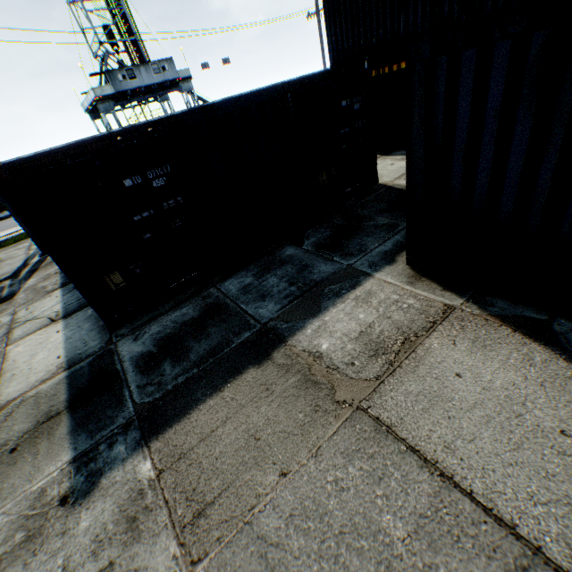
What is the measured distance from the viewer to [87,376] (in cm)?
457

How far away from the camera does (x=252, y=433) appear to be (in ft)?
10.3

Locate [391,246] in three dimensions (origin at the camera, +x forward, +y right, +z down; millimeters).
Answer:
(5539, 2051, -770)

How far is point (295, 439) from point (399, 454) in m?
1.02

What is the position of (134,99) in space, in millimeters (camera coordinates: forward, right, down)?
(30609, -16213, -19944)

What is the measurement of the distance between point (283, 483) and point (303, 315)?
233 cm

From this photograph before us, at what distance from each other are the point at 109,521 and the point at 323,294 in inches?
149

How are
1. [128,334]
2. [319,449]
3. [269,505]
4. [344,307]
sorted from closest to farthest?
[269,505] → [319,449] → [344,307] → [128,334]

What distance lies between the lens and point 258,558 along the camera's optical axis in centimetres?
229

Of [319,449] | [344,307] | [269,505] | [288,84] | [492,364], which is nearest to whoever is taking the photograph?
[269,505]

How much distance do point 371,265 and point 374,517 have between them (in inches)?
147

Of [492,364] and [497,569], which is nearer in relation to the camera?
[497,569]

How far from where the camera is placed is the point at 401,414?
2.93 metres

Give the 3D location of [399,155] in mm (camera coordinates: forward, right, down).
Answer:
(10289, 4100, -4710)

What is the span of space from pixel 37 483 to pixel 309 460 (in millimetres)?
3178

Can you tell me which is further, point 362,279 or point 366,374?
point 362,279

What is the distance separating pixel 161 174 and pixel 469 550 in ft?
19.8

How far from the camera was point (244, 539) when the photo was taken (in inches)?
94.9

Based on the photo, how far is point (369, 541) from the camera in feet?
7.27

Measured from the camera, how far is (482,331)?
3506mm

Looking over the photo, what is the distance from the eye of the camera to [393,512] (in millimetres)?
2320

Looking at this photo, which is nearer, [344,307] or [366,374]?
[366,374]

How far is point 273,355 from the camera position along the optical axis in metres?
4.00
